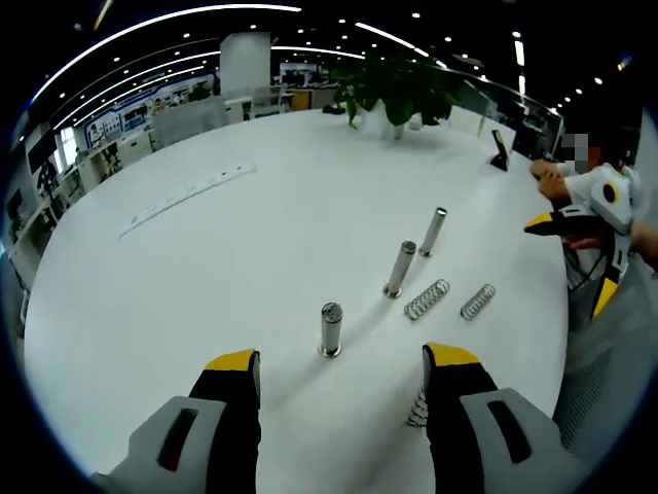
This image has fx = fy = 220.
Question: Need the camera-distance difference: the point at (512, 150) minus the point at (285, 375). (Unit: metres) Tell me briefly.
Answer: 0.881 m behind.

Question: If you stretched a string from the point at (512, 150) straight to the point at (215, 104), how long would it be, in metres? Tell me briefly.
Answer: Close to 1.894 m.

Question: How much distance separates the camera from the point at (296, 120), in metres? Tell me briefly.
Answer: Maybe 0.760 m.

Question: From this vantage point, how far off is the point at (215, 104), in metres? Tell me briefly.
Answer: 0.890 m from the camera.

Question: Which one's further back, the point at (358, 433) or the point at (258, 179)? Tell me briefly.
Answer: The point at (258, 179) is more distant.

